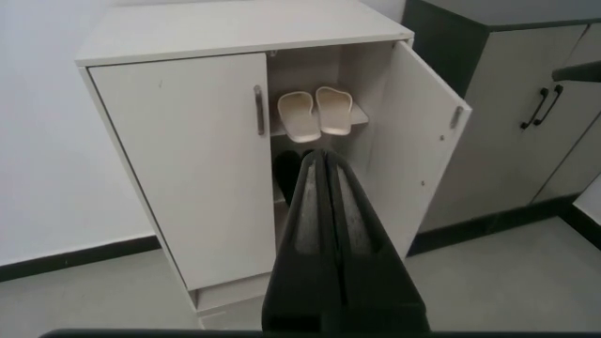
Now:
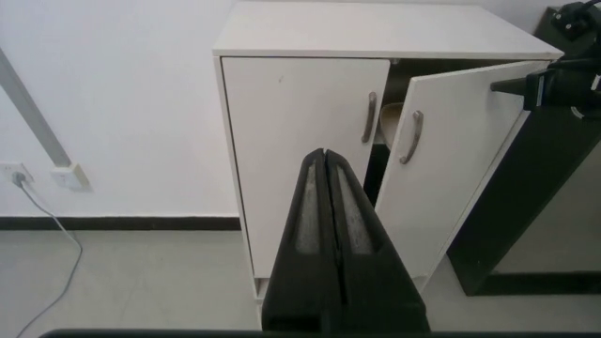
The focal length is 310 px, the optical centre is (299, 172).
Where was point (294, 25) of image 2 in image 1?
[169, 29]
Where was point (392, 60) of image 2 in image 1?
[268, 53]
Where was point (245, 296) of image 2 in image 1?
[184, 312]
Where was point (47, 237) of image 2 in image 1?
out of view
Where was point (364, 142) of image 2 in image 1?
[261, 134]
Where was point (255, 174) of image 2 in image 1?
[159, 184]
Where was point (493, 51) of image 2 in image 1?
[356, 35]
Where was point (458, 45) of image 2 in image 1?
[326, 33]
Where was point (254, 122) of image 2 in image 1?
[143, 131]
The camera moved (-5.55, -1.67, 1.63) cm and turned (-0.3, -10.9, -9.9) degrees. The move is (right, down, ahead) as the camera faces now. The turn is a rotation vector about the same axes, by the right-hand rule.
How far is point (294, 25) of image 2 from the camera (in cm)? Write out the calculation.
Same point in image 1: (169, 29)
Lens distortion: small
Corrected for the turn = (169, 29) rotated by (0.3, 10.9, 9.9) degrees = (258, 20)
Parallax in x = 258 - 294 = -36 px
Pixels from centre = 258 - 299 = -41 px
Depth = (focal length * move right - pixels from centre * move ahead) / parallax = (310 * (-5.55) - (-41) * 1.63) / (-36) = (-1720.5 - (-66.83)) / (-36) = -1653.67 / (-36) = 45.9 cm
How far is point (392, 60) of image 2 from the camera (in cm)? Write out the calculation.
Same point in image 1: (268, 53)
Lens distortion: small
Corrected for the turn = (268, 53) rotated by (0.3, 10.9, 9.9) degrees = (348, 52)
Parallax in x = 348 - 392 = -44 px
Pixels from centre = 348 - 299 = 49 px
Depth = (focal length * move right - pixels from centre * move ahead) / parallax = (310 * (-5.55) - 49 * 1.63) / (-44) = (-1720.5 - 79.87) / (-44) = -1800.37 / (-44) = 40.9 cm
